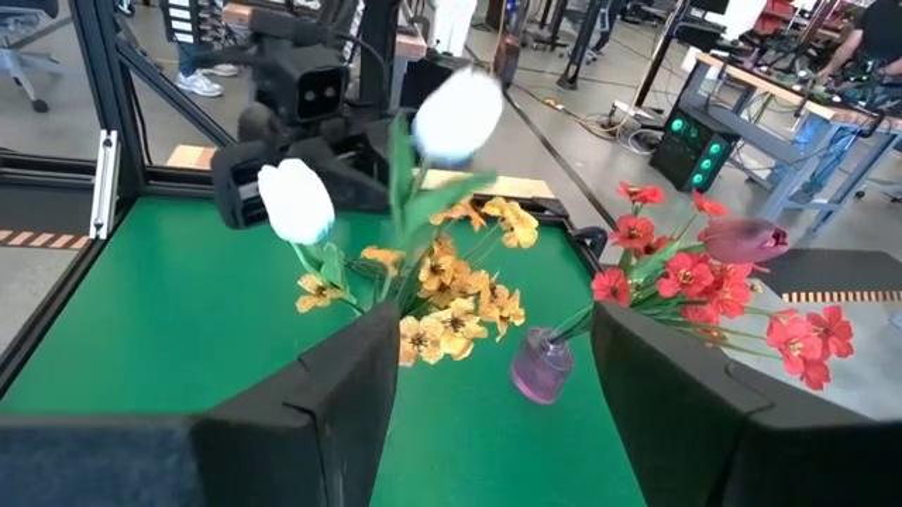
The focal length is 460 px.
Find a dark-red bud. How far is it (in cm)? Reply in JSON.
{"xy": [746, 240], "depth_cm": 30.0}
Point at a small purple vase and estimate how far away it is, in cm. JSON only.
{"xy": [539, 368], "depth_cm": 52.8}
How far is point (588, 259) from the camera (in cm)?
81.5
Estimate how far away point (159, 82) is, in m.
0.65
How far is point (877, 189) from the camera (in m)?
4.30
